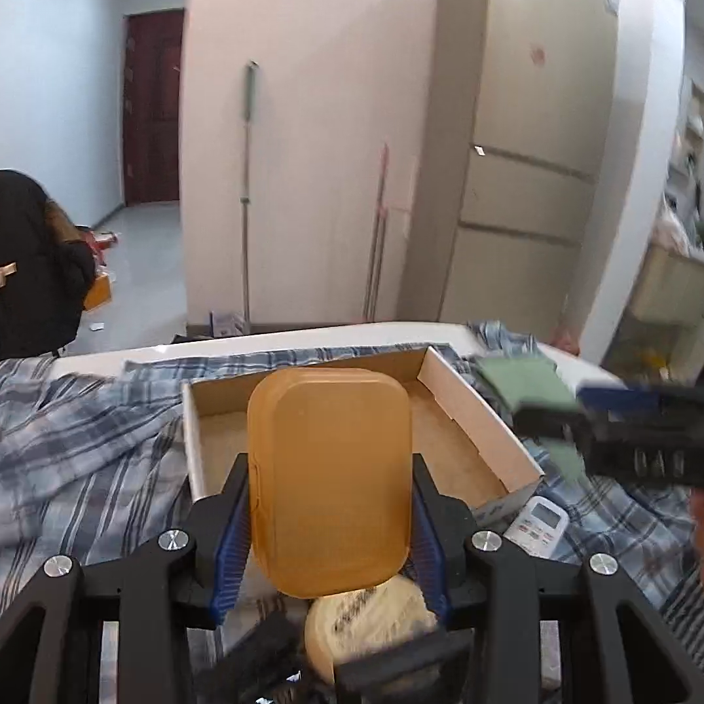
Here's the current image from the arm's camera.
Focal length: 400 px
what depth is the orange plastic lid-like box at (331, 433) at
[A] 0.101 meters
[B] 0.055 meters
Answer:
[A] 0.101 meters
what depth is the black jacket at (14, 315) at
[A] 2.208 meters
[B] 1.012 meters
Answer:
[B] 1.012 meters
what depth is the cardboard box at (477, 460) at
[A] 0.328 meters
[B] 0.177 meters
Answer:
[A] 0.328 meters
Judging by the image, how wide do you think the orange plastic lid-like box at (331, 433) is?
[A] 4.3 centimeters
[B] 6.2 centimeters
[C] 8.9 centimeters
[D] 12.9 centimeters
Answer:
[A] 4.3 centimeters
